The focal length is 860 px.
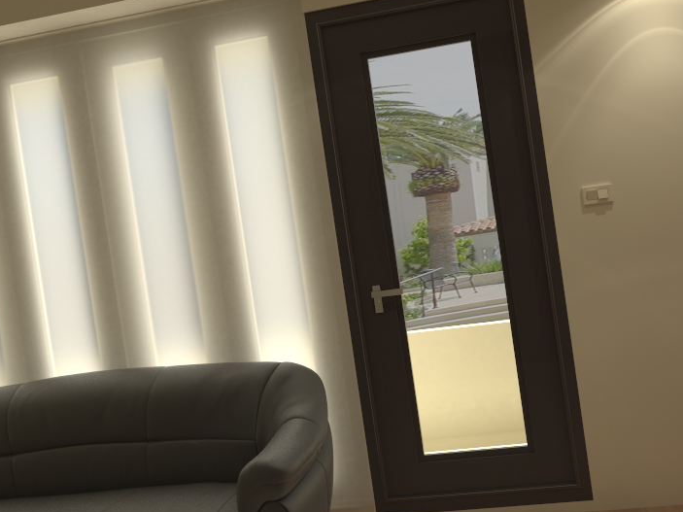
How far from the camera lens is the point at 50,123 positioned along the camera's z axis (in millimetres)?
4343

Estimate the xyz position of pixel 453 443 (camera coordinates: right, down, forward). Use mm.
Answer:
(530, 888, 4090)

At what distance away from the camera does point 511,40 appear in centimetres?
387

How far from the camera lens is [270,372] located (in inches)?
154

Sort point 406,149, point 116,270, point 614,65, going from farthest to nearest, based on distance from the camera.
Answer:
point 116,270
point 406,149
point 614,65

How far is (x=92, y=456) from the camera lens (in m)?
3.92

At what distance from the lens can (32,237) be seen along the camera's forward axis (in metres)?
4.41

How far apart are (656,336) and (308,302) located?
1594mm

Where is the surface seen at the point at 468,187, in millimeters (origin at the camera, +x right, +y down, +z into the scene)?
(593, -317, 3991)

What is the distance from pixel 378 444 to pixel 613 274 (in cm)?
135

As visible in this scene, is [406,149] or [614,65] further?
[406,149]

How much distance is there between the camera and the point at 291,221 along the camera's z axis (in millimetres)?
4107

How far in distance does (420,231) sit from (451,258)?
0.64ft

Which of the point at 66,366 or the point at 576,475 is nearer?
the point at 576,475

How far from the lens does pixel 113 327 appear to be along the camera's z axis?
434 centimetres

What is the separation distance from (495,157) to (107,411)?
6.89ft

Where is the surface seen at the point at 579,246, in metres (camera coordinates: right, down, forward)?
(1.07, -0.04, 3.85)

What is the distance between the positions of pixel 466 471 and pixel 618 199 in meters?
1.44

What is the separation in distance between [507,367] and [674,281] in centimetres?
84

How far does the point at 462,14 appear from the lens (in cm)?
391

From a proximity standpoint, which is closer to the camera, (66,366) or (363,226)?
(363,226)

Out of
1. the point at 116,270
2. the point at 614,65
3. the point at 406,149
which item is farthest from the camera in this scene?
the point at 116,270

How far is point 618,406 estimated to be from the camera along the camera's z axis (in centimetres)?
386
